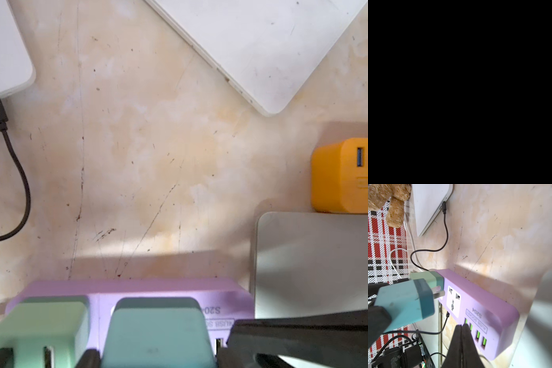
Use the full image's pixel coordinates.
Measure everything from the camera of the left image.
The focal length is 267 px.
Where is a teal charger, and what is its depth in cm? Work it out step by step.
Pixel: (157, 347)
Edge pixels: (101, 364), (216, 364)
Apparent size = 216 - 101 = 115 px
True size ≈ 3.8 cm
Depth = focal length · true size / apparent size = 267 · 3.8 / 115 = 8.8 cm
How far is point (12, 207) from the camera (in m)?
0.190
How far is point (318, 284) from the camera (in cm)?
19.9
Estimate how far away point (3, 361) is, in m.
0.108
